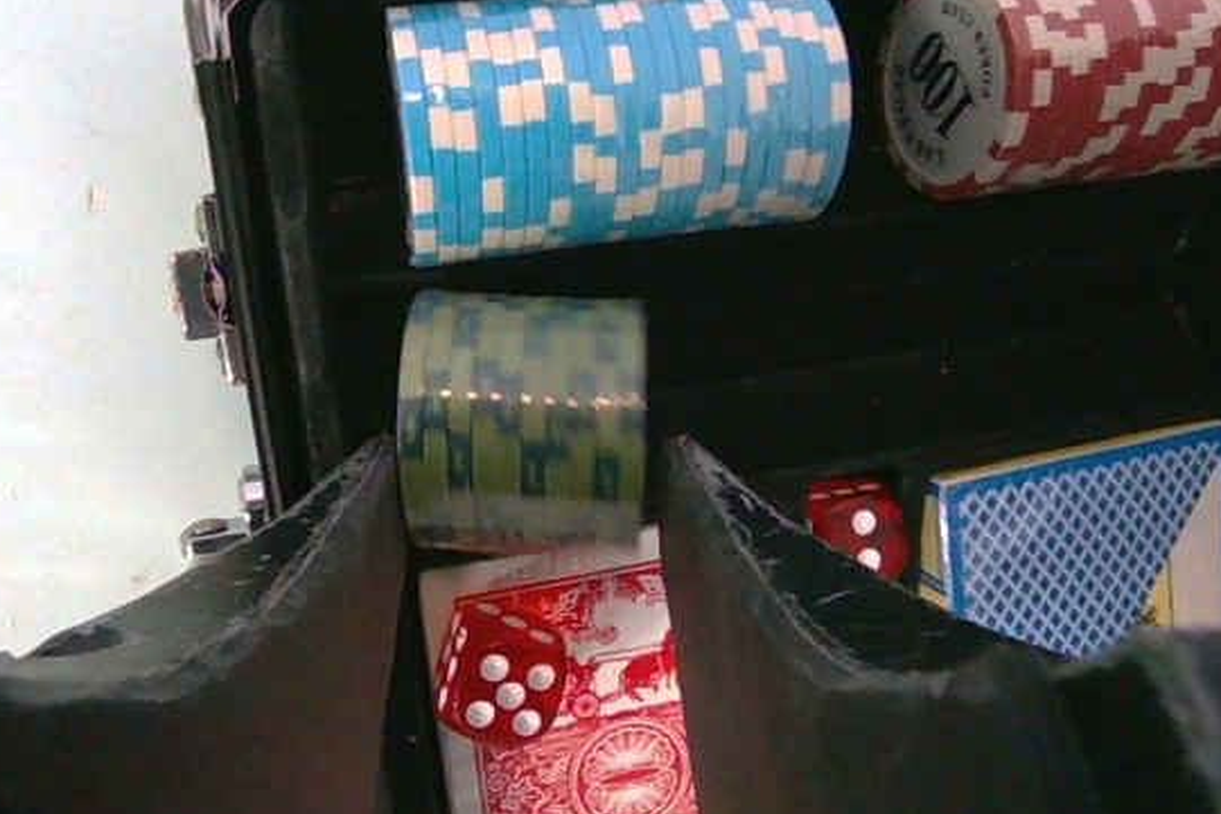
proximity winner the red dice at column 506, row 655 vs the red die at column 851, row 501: the red dice
